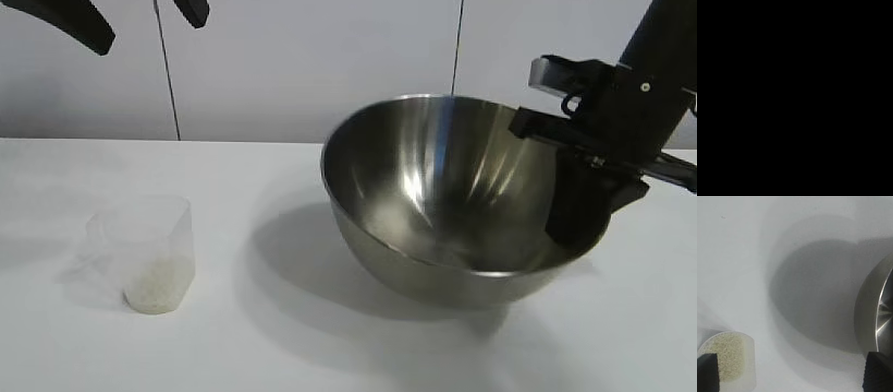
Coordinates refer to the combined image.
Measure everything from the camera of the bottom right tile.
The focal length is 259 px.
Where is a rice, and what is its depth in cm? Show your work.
Location: (728, 354)
Opposite edges: (713, 336), (742, 373)
Apparent span = sqrt((742 - 713)^2 + (373 - 336)^2) = 47 px
Physical span ≈ 6.3 cm
Depth = focal length * physical span / apparent span = 259 * 6.3 / 47 = 34.7 cm
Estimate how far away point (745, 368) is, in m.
0.35
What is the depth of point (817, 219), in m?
0.40
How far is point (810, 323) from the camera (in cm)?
38.4
